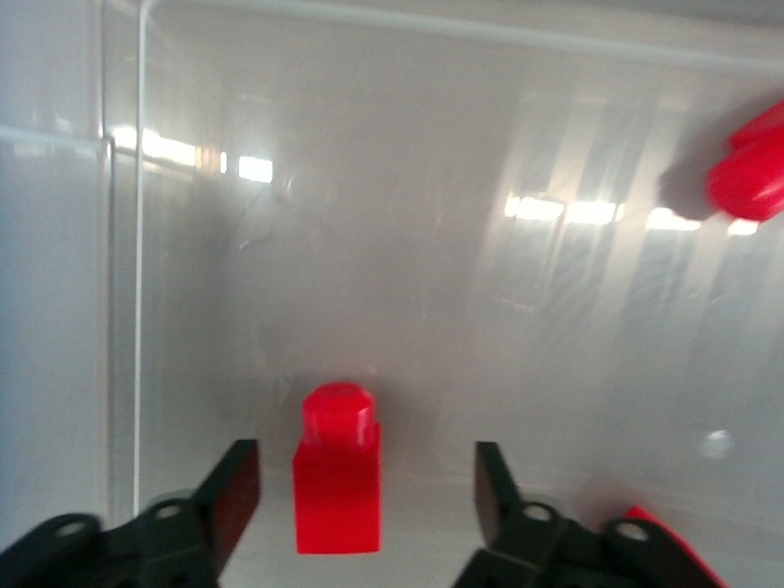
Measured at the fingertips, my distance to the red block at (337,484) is 1.0 cm.
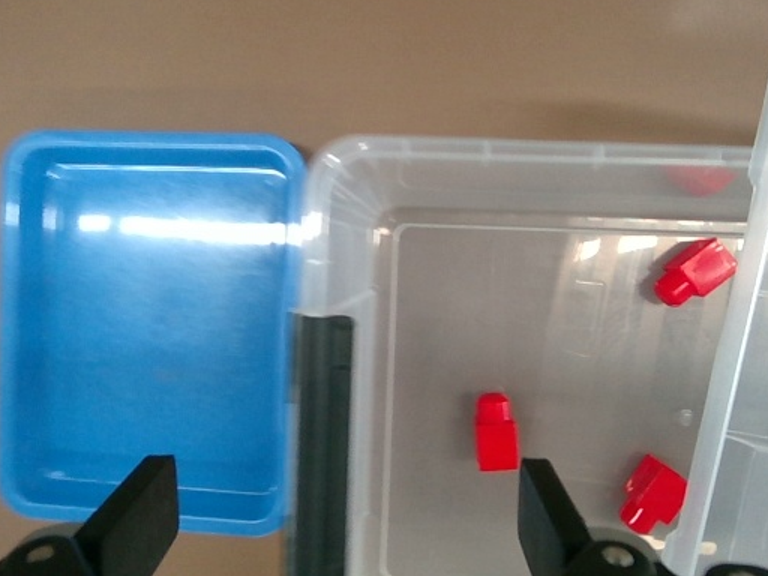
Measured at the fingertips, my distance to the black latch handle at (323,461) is 17.3 cm.
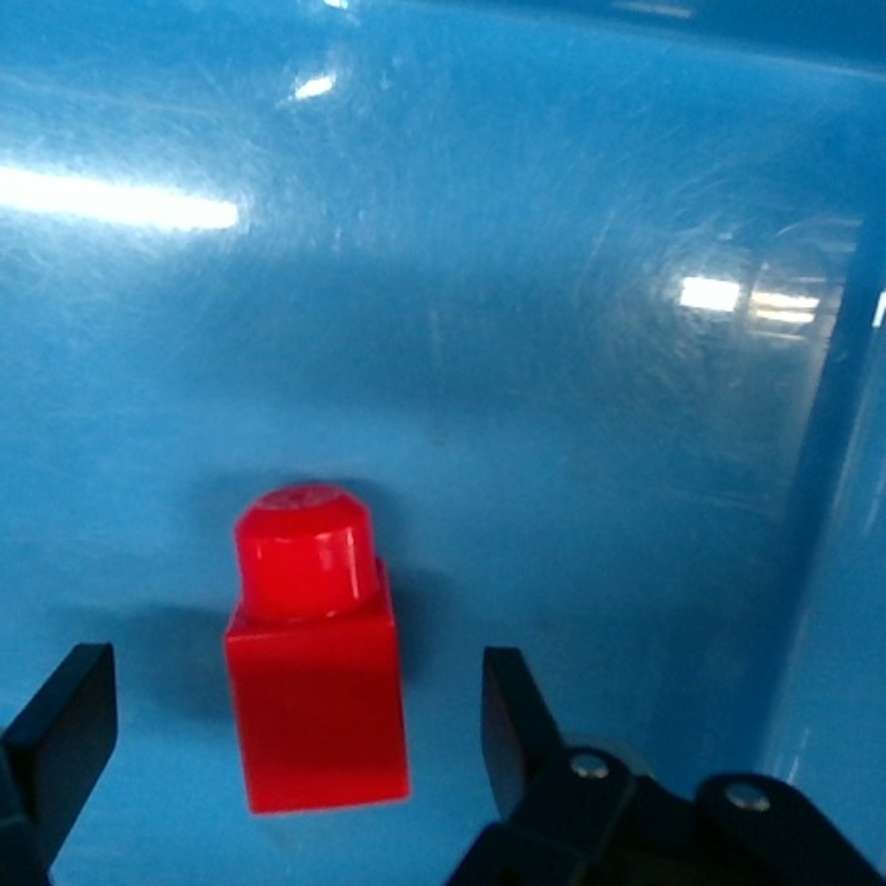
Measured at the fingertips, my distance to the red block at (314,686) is 2.6 cm.
